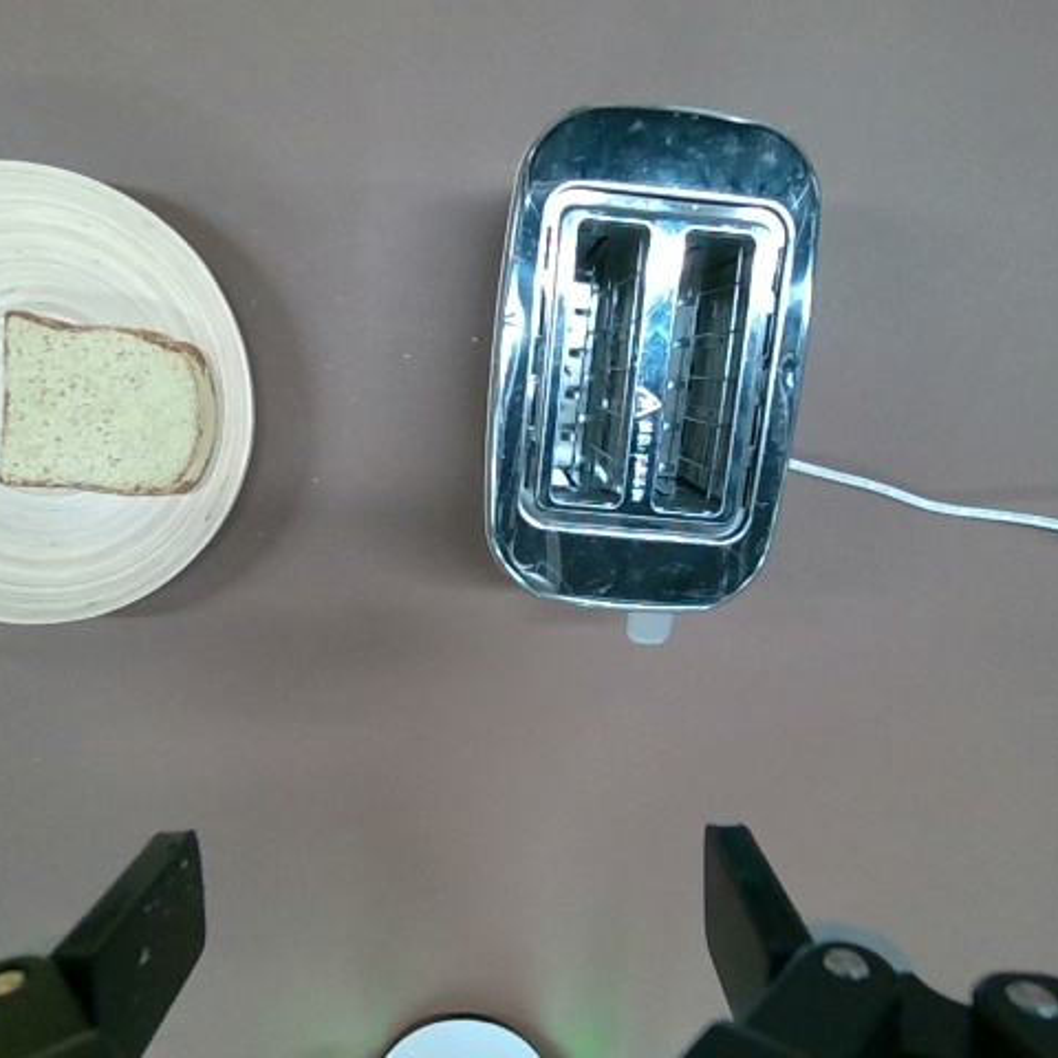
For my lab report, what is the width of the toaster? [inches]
6.1
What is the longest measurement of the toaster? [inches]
9.6
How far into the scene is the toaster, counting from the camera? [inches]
16.7
